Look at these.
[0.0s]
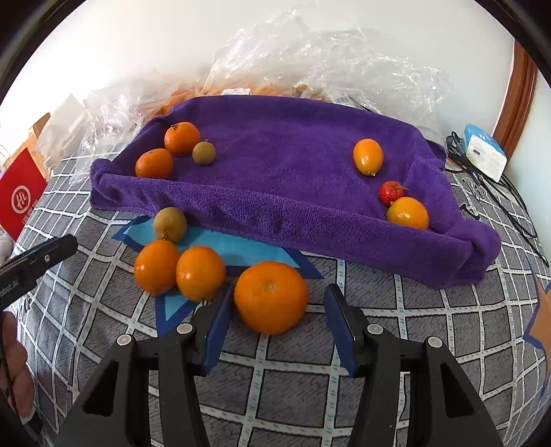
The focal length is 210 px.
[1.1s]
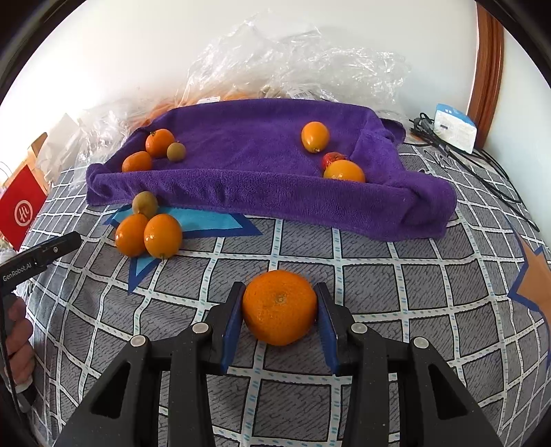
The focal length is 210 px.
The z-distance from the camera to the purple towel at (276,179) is 5.5 in.
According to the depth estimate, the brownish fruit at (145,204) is 6.3 in from the camera.
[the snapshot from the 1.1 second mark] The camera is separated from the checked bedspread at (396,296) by 4.6 in.
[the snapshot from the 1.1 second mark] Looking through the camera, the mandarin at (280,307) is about 3.8 in away.
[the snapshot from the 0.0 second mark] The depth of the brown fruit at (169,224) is 5.2 in.
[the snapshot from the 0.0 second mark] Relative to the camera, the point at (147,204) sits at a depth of 6.0 in.
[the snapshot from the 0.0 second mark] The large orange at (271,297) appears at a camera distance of 3.9 in.
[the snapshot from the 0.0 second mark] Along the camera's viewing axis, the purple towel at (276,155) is 8.1 in out.
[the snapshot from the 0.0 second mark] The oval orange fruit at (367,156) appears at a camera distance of 7.0 in.
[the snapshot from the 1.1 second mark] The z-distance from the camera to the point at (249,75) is 12.7 in.
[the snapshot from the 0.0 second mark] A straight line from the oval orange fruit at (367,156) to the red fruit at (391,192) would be 1.7 in long.
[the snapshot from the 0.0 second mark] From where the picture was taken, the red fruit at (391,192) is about 6.2 in away.
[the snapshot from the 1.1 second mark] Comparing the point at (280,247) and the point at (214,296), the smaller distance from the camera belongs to the point at (214,296).
